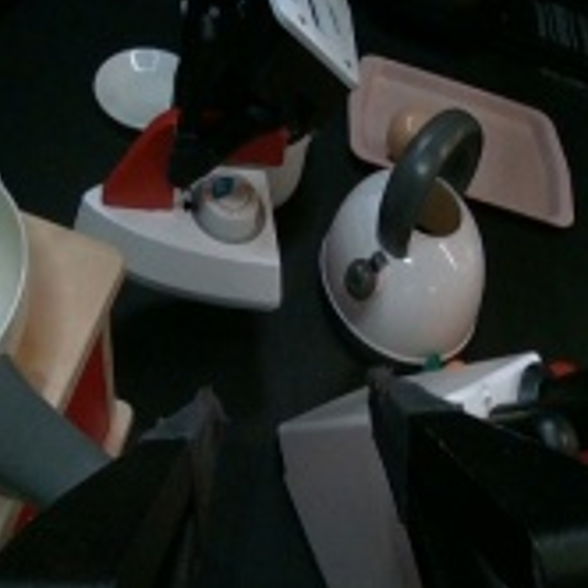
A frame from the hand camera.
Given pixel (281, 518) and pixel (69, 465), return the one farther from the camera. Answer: pixel (281, 518)
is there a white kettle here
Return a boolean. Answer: true
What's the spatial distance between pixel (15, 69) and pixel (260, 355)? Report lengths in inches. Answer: 13
